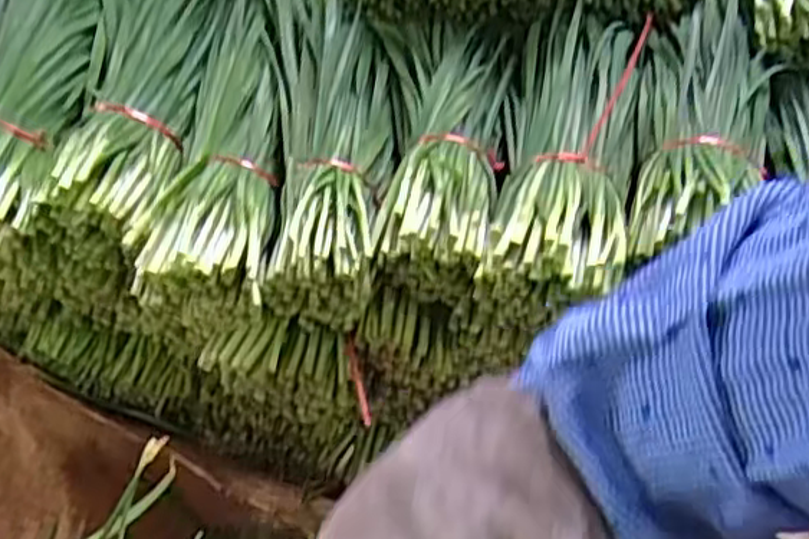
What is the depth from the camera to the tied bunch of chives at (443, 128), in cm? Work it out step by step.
Edges: (473, 27), (432, 260)
Real size parallel to the image plane ~ 17.9 cm
Size in pixels = sqrt((473 - 432)**2 + (260 - 27)**2) = 237 px
Focal length ~ 900 px
Depth = focal length * real size / size in pixels = 900 * 17.9 / 237 = 68.0 cm
